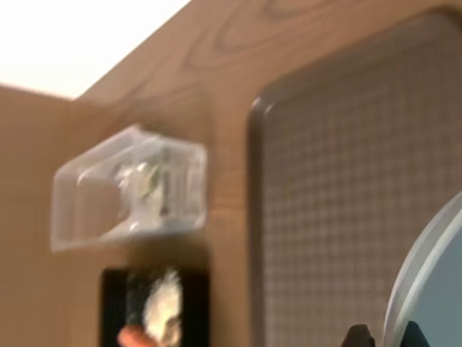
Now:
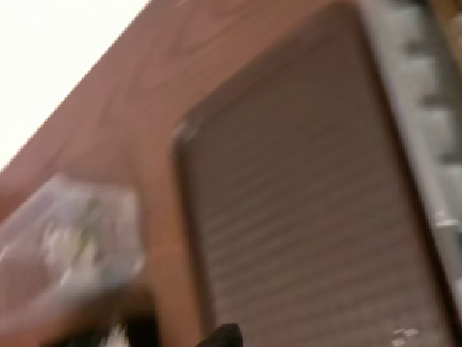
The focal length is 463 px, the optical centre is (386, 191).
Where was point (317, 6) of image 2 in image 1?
[426, 4]
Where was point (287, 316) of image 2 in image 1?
[334, 323]
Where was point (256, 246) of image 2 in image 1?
[315, 243]
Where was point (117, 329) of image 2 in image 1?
[173, 273]
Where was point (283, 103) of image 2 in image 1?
[369, 102]
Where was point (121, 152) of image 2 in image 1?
[200, 103]
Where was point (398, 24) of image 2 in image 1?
out of view
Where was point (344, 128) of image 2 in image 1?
[430, 151]
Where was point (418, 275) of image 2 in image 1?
out of view
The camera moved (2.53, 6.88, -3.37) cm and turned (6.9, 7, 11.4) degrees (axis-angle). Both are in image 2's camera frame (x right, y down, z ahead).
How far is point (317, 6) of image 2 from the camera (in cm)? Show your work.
Same point in image 1: (426, 4)
Lens distortion: small
With the camera's turn undone = (426, 4) rotated by (-6.9, -7, -11.4) degrees = (338, 67)
Shift in y = 67 - 6 = 61 px
Pixels from centre = 67 - 191 = -124 px
Depth = (focal length × move down - pixels from centre × move ahead) / shift = (463 × 6.88 - (-124) × (-3.37)) / 61 = (3185.44 - 417.88) / 61 = 2767.56 / 61 = 45.4 cm
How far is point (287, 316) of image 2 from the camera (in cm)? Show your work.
Same point in image 1: (334, 323)
Lens distortion: small
With the camera's turn undone = (334, 323) rotated by (-6.9, -7, -11.4) degrees = (307, 403)
Shift in y = 403 - 316 = 87 px
Pixels from centre = 403 - 191 = 212 px
Depth = (focal length × move down - pixels from centre × move ahead) / shift = (463 × 6.88 - 212 × (-3.37)) / 87 = (3185.44 - (-714.44)) / 87 = 3899.88 / 87 = 44.8 cm
